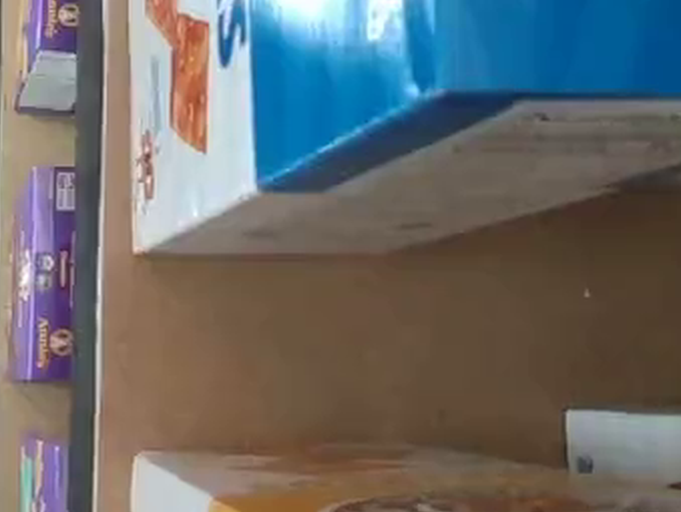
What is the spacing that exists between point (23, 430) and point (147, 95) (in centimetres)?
69.1

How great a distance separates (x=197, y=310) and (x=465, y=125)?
0.632 feet

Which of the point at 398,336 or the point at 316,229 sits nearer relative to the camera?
the point at 316,229

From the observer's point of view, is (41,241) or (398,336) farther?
(41,241)

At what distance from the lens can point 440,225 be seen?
271mm

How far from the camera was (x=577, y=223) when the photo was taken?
36.7 cm

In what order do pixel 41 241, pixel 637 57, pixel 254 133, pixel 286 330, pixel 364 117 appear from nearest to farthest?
1. pixel 637 57
2. pixel 364 117
3. pixel 254 133
4. pixel 286 330
5. pixel 41 241

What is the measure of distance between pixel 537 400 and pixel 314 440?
0.223 feet

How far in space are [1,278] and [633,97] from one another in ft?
2.83

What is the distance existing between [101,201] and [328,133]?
7.17 inches

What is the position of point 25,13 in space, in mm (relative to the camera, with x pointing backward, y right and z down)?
(-869, -231, -178)

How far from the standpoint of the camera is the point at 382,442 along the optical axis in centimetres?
33.6

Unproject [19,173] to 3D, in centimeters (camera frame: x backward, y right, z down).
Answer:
(-95.0, -25.6, -6.5)

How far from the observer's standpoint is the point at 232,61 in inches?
8.50

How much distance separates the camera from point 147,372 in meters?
0.32

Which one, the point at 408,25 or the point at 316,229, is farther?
the point at 316,229

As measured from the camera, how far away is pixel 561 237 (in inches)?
14.37

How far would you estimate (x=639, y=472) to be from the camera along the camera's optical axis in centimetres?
32.4

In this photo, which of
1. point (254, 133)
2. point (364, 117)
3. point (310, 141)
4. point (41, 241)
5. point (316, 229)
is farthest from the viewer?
point (41, 241)

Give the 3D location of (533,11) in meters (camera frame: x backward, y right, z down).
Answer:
(-0.129, 0.020, -0.026)

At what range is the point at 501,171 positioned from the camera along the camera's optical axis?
189 mm

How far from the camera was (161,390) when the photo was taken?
1.064 feet

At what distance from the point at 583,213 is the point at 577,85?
0.24 meters
